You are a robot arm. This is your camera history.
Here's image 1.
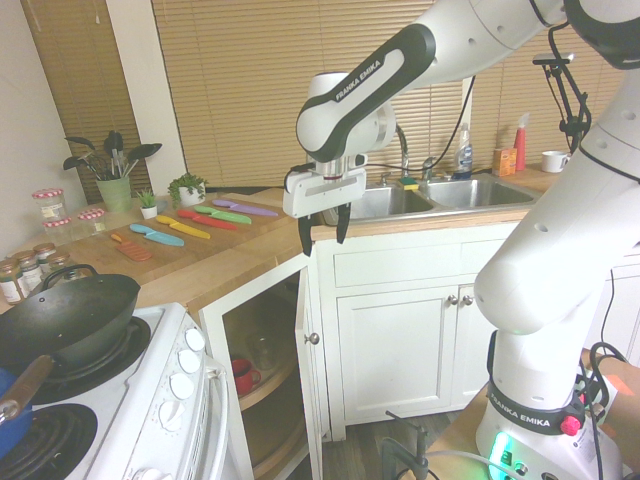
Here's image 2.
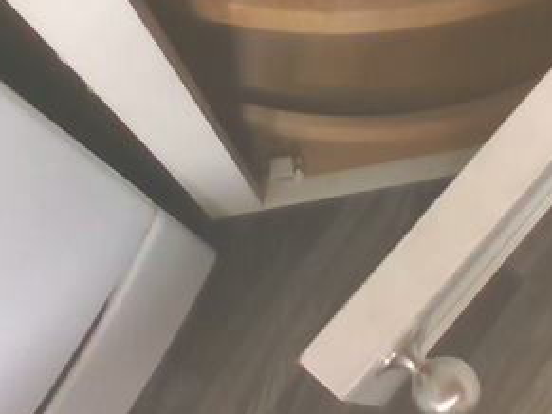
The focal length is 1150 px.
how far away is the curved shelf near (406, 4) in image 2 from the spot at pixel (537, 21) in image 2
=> ~30.5 centimetres
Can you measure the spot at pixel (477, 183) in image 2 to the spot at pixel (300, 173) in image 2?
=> ~73.5 centimetres
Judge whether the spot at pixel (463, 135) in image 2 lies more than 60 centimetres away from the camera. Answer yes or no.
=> Yes
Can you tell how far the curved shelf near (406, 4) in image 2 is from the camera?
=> ~73.6 centimetres
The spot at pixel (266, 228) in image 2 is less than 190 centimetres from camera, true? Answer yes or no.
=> Yes
